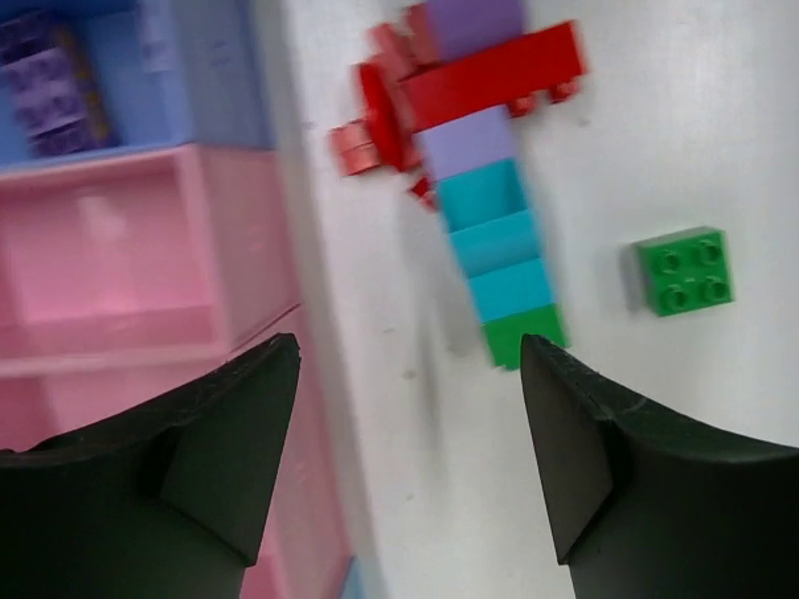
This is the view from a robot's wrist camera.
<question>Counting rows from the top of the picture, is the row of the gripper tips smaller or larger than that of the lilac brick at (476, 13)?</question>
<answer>Larger</answer>
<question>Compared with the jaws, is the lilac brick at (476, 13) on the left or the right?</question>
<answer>Right</answer>
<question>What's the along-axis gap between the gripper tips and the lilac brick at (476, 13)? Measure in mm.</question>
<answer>97mm</answer>
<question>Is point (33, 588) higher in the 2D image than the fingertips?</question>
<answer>No</answer>
